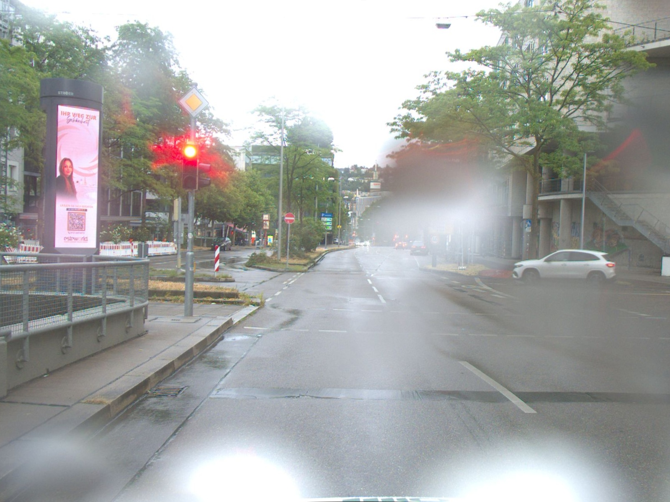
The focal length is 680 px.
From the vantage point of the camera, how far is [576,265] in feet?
94.4

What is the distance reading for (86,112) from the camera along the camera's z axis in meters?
16.9

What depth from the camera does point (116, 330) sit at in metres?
9.04

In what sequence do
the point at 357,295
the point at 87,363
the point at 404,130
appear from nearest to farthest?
the point at 87,363 → the point at 357,295 → the point at 404,130

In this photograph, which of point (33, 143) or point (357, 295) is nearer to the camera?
point (357, 295)

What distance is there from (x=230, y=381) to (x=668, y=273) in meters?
35.5

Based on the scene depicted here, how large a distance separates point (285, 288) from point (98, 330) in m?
15.3

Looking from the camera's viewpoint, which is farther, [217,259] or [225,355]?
[217,259]

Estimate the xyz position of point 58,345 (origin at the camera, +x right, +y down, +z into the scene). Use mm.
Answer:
(-2945, 960, 7336)

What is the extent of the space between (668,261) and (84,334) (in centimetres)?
3634

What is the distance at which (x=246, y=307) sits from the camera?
627 inches

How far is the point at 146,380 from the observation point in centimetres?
705

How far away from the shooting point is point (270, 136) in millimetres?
47058

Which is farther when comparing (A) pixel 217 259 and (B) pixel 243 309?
(A) pixel 217 259

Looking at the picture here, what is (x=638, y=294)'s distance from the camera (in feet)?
79.0

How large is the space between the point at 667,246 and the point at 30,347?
38048mm

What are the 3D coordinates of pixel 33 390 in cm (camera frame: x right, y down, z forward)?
(-278, 123, 635)

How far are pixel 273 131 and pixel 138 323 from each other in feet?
127

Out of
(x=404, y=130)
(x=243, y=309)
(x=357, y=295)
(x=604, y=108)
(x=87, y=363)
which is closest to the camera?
(x=87, y=363)

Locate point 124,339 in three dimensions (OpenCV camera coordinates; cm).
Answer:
(-286, 115, 933)

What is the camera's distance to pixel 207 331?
10690 millimetres

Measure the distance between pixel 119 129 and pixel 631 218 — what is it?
40353mm

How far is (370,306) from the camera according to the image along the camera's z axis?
17057 millimetres
